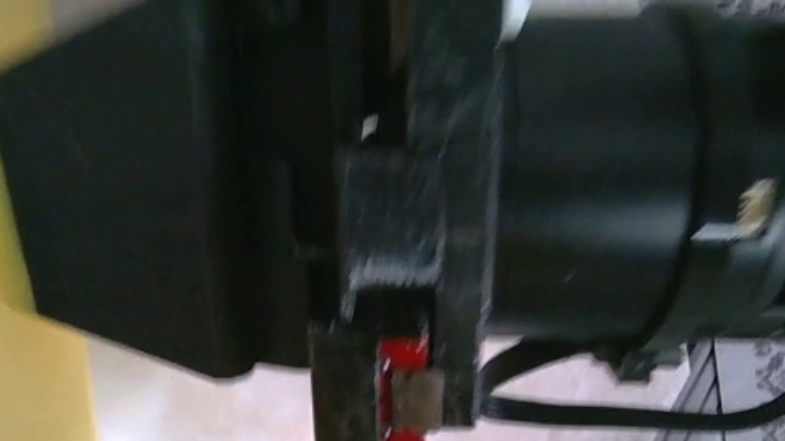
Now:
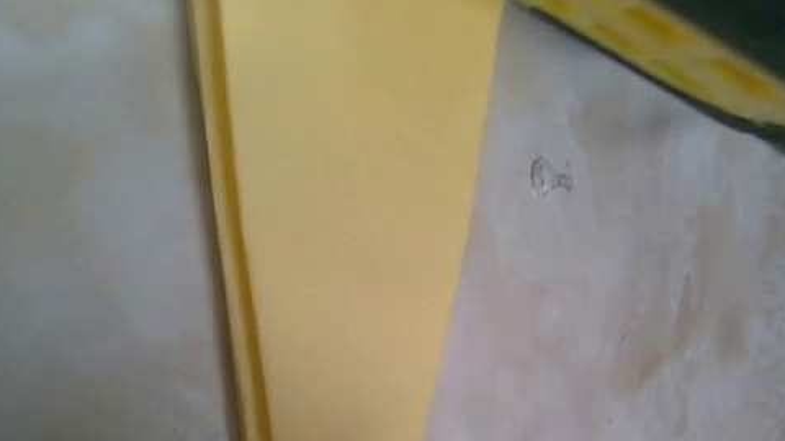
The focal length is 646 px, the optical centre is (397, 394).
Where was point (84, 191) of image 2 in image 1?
out of view
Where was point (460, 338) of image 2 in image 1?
[159, 424]
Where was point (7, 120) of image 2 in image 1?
out of view
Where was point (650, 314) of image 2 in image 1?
hidden
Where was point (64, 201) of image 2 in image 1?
out of view
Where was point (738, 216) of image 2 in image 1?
hidden
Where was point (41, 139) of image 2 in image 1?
out of view
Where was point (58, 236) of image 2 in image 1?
out of view
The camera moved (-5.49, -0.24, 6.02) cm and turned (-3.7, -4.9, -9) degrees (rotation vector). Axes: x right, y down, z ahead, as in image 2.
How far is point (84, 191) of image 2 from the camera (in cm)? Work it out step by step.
Match in image 1: out of view, so can't triangulate
Depth by eye: about 6.0 cm
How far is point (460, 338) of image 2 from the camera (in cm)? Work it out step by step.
Match in image 1: (159, 424)
Lens distortion: small
Without the rotation = (159, 424) rotated by (3.7, 4.9, 9) degrees = (221, 350)
Disparity in x = 221 - 460 = -239 px
Pixels from centre = 221 - 397 = -176 px
Depth = (focal length * move right - pixels from centre * move ahead) / disparity = (646 * (-5.49) - (-176) * 6.02) / (-239) = (-3546.54 - (-1059.52)) / (-239) = -2487.02 / (-239) = 10.4 cm
